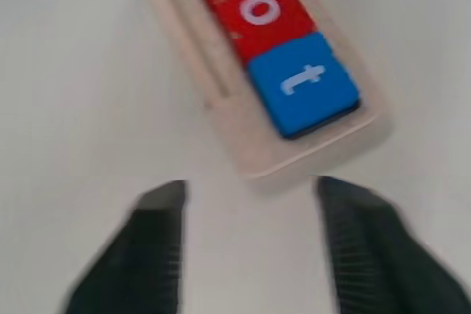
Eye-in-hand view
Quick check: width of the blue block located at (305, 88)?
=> The blue block located at (305, 88): about 3.2cm.
